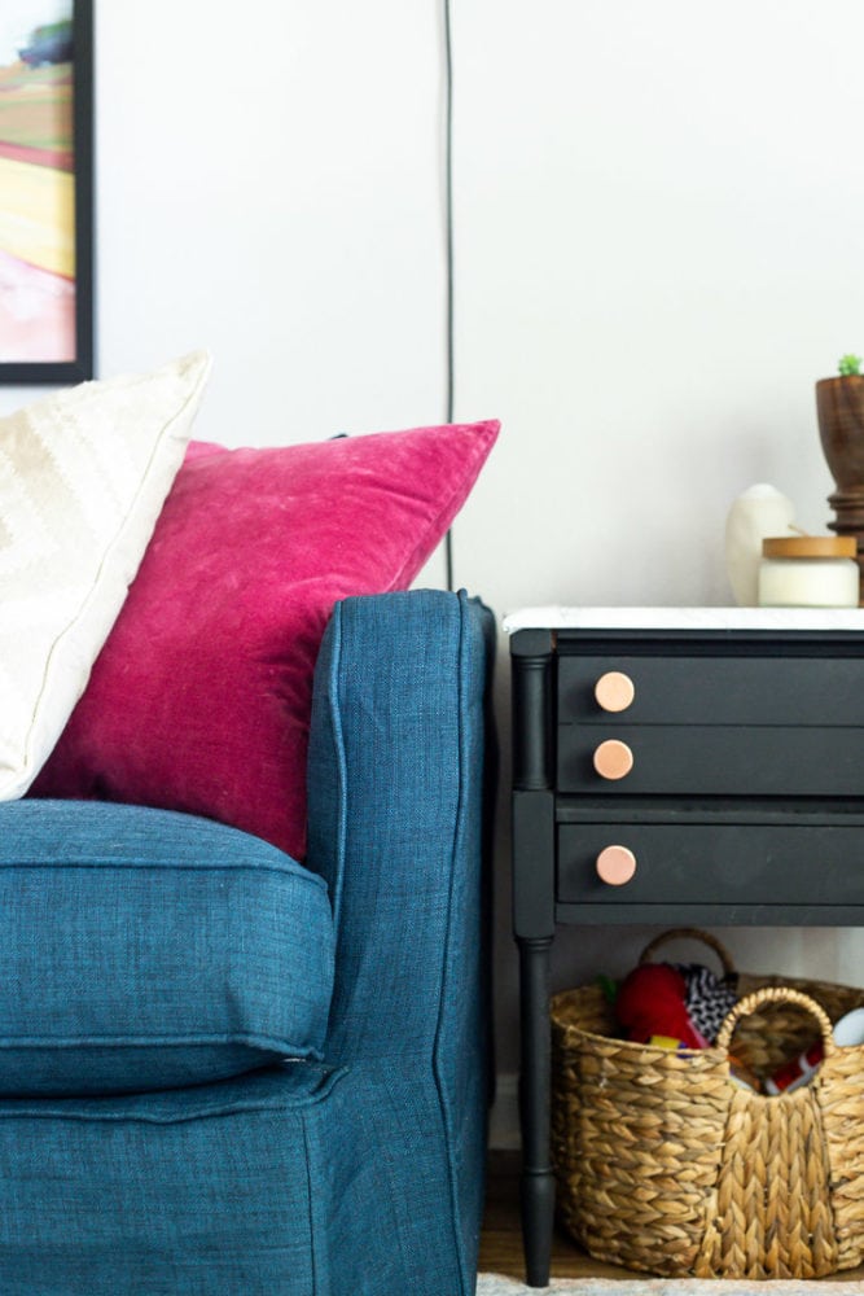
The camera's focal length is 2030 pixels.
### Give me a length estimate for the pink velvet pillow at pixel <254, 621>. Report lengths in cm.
48 cm

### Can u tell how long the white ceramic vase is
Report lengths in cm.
15 cm

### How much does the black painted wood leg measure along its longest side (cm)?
37 cm

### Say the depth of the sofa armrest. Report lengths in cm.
188 cm

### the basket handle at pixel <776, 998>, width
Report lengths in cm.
11 cm

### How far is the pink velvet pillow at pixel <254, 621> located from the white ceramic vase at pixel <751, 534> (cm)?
72 cm

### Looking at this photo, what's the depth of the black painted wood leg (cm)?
218 cm

